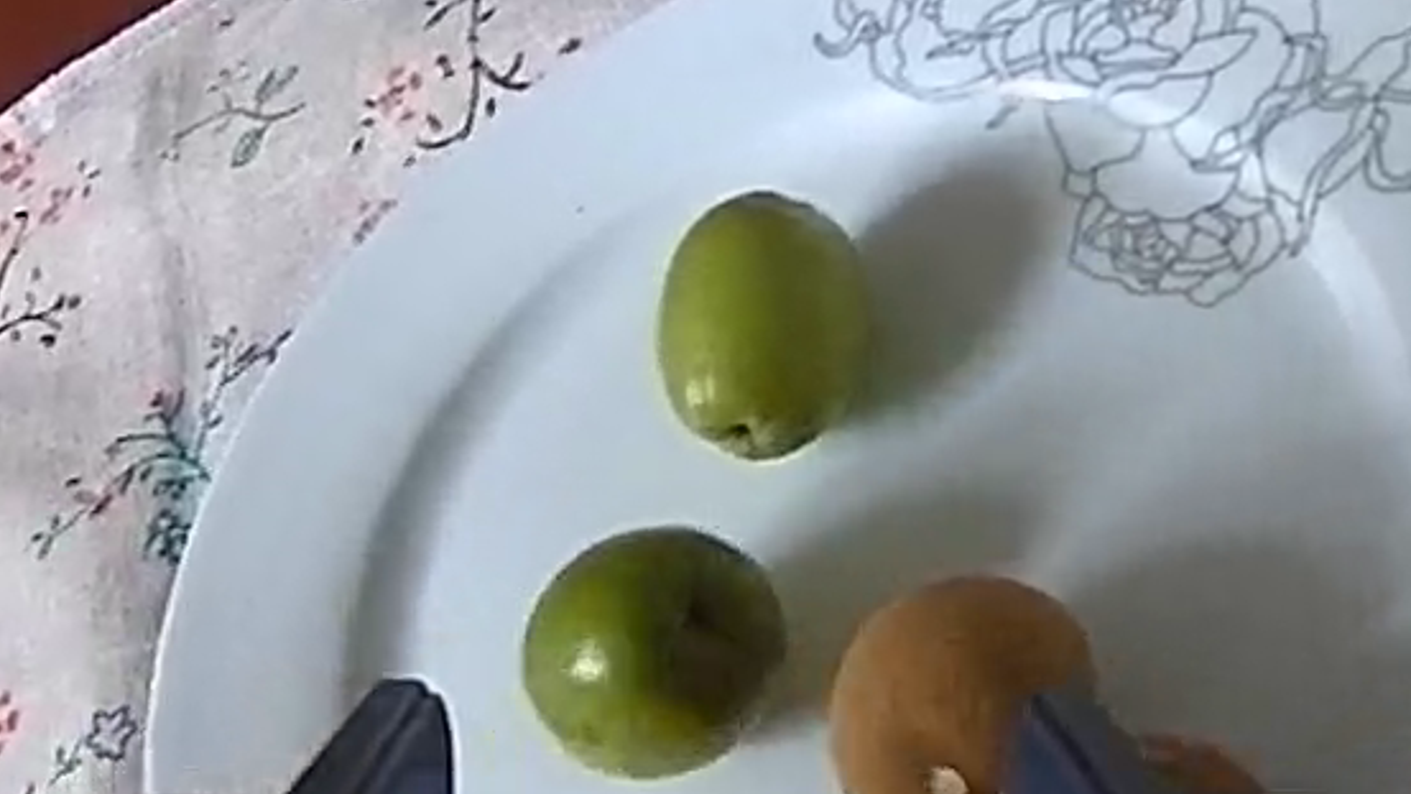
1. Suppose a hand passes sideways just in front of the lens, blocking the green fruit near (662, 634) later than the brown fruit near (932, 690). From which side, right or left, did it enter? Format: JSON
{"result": "right"}
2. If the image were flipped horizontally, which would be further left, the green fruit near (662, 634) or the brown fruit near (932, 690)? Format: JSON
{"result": "the brown fruit"}
